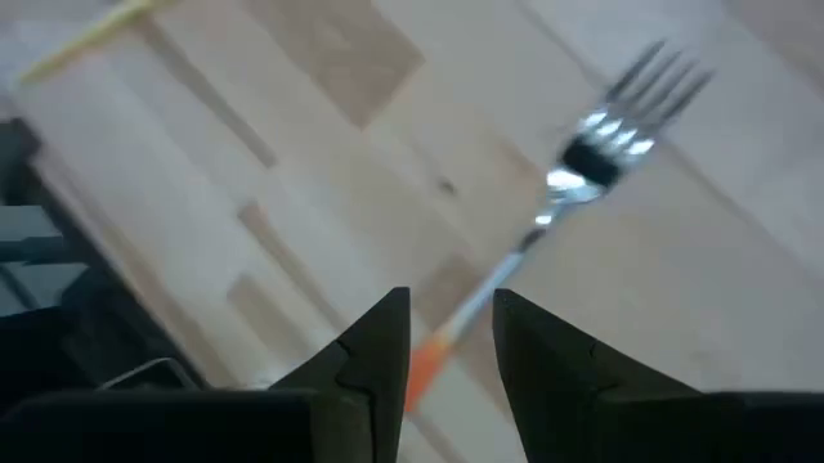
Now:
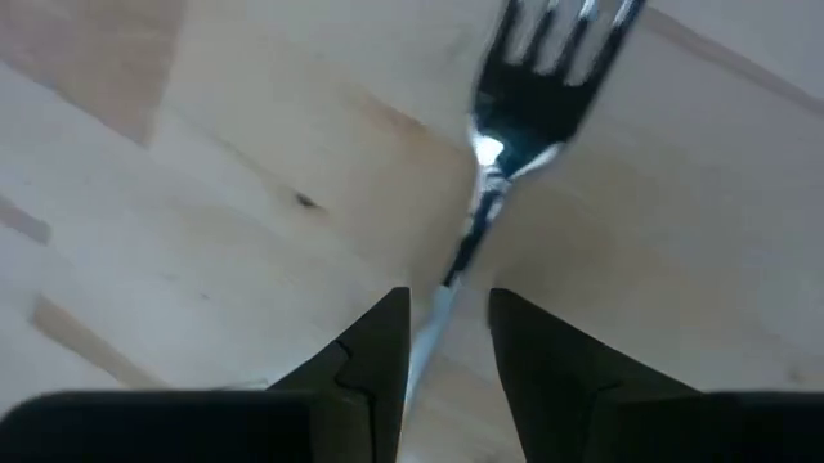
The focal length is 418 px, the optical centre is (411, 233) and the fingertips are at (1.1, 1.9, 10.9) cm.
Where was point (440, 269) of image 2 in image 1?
[512, 243]
